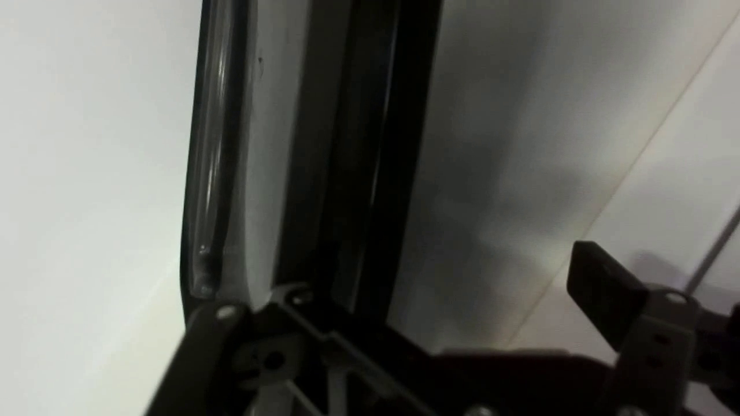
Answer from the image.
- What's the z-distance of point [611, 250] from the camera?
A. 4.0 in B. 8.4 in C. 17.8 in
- B.
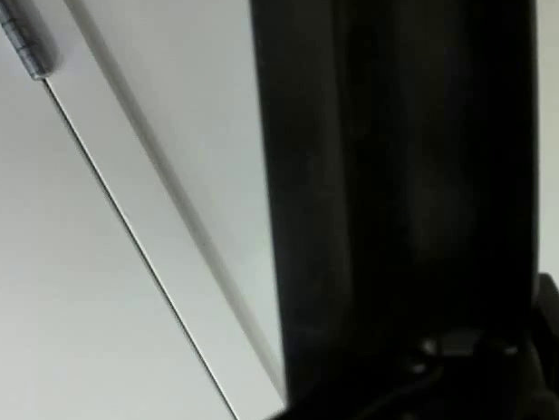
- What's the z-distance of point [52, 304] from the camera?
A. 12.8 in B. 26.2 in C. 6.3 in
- B.
